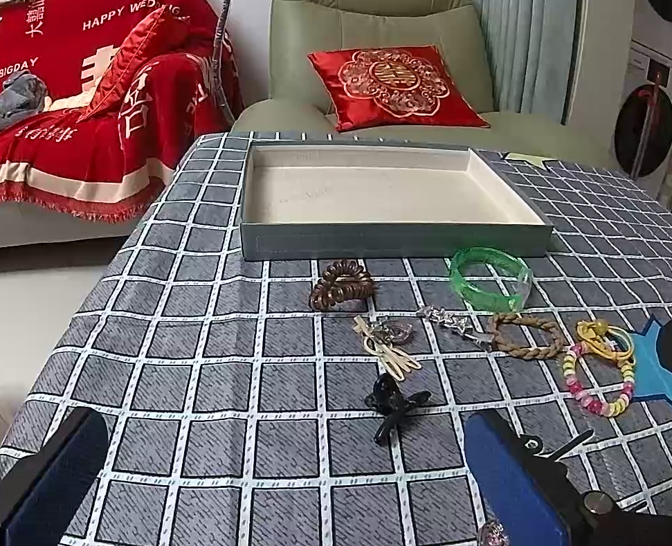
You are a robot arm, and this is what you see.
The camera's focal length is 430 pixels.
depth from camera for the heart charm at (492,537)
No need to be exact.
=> Approximately 17 cm
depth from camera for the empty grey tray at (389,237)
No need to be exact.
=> Approximately 35 cm
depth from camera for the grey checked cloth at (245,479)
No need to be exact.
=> Approximately 19 cm
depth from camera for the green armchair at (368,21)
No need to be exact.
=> Approximately 125 cm
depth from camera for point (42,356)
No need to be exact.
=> Approximately 90 cm
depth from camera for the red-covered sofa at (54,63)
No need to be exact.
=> Approximately 123 cm
